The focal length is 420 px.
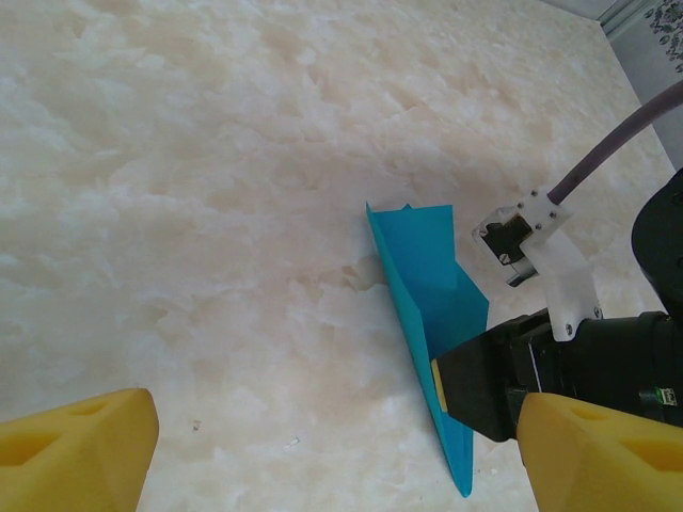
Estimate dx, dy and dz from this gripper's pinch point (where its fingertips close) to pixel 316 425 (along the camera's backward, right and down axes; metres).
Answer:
(-0.162, -0.012, 0.067)

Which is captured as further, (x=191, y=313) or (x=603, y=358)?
(x=191, y=313)

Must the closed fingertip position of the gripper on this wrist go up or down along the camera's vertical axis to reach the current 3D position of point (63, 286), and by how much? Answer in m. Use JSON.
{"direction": "up", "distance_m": 0.020}

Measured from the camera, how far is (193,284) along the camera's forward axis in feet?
0.836

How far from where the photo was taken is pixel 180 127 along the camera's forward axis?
11.45 inches

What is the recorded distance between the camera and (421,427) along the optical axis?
285mm

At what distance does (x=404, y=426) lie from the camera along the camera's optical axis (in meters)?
0.281

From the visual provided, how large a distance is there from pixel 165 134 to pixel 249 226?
0.276 feet

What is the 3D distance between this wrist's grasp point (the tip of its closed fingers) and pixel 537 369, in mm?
137

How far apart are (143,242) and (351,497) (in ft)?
0.645

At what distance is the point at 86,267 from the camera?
23.2 cm

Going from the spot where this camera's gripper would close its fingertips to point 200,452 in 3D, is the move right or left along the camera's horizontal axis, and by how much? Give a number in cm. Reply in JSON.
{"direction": "left", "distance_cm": 7.3}

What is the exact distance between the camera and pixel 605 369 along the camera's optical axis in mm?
189

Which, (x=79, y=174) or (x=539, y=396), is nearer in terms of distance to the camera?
(x=539, y=396)

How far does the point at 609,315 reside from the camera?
425 mm

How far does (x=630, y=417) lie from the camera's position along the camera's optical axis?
7.7 centimetres

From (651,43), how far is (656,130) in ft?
0.516

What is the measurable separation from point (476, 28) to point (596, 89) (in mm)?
231

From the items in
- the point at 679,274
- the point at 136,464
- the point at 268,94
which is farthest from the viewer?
the point at 268,94

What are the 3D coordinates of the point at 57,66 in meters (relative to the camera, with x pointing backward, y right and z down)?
(-0.268, -0.179, -0.125)

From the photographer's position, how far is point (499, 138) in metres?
0.456

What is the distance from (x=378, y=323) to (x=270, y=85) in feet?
0.684

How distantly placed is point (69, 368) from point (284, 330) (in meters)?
0.118

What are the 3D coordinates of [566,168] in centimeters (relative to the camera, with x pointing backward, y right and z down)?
(-49.4, 27.5, -10.9)

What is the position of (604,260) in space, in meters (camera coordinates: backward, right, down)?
(-0.457, 0.296, 0.001)

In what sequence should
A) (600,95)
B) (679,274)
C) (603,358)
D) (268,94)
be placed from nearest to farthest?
1. (679,274)
2. (603,358)
3. (268,94)
4. (600,95)

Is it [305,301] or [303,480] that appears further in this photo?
[305,301]
